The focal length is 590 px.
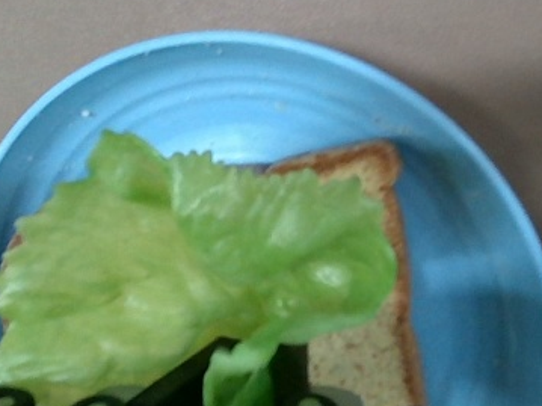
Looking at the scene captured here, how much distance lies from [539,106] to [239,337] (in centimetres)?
11.3

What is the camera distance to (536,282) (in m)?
0.169

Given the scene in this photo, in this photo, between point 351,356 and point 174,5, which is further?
point 174,5

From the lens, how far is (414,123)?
0.535ft

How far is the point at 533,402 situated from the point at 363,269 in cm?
7.9

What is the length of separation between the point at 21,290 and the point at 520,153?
14.7 centimetres

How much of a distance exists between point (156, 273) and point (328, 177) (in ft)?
0.191

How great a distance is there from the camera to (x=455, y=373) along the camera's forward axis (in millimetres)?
192

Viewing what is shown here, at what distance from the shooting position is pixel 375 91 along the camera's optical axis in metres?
0.167

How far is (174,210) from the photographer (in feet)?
0.472

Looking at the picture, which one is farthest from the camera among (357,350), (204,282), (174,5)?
(174,5)

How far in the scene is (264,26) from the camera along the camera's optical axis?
0.189m

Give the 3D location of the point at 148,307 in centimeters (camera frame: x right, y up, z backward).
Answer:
(-3.0, -2.5, -14.6)

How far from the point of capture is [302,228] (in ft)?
0.468

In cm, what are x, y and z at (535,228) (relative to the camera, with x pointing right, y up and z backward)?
(8.4, -0.8, -18.3)

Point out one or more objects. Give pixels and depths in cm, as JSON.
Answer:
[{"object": "lettuce leaf", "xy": [187, 276], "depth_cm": 14.6}, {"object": "blue plate", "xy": [489, 270], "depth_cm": 17.6}, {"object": "bread slice", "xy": [375, 347], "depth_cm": 17.4}]

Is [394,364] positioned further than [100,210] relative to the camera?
Yes

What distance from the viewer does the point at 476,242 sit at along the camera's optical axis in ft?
0.575
